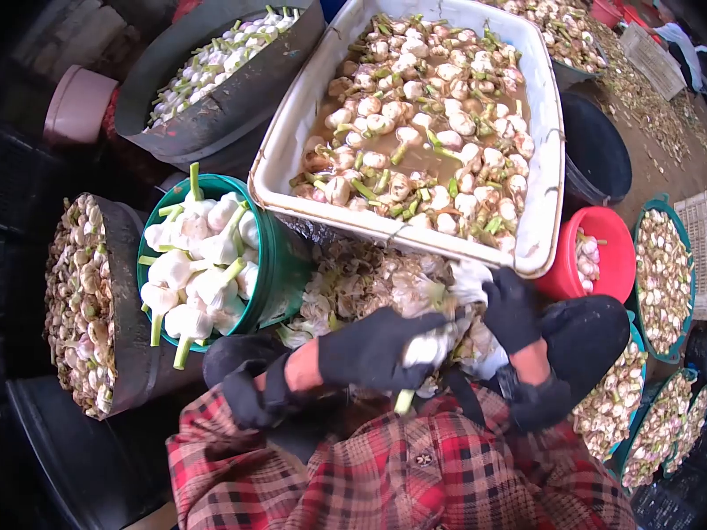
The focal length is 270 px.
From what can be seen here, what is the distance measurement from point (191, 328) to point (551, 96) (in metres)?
0.77

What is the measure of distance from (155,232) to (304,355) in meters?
0.38

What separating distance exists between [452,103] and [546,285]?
0.48 meters

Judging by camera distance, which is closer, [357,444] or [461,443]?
[461,443]

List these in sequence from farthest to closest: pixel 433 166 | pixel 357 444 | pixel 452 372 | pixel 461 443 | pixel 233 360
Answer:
pixel 433 166
pixel 452 372
pixel 233 360
pixel 357 444
pixel 461 443

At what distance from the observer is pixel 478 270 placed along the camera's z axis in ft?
1.11

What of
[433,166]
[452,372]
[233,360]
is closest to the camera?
[233,360]

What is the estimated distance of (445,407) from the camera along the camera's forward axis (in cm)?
35.8

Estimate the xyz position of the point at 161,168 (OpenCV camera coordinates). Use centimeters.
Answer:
(-86.5, -43.7, 94.1)

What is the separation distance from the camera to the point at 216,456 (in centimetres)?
18.5

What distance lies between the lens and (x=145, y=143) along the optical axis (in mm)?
416

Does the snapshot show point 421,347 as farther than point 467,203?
No

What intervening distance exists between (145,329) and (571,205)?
3.162 ft

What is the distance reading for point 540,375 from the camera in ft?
0.85

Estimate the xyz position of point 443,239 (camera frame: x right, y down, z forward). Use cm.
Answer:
(12.3, -3.5, 35.6)

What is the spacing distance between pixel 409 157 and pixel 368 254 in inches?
9.23

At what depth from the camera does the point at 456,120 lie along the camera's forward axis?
0.45 m

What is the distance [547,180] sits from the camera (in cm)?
35.9

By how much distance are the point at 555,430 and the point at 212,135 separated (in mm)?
723

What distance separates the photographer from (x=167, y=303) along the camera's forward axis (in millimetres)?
382

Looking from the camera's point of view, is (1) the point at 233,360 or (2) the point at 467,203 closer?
(1) the point at 233,360

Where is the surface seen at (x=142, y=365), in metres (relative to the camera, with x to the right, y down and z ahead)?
(-0.440, 0.202, 0.407)

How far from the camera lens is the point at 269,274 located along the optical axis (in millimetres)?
398
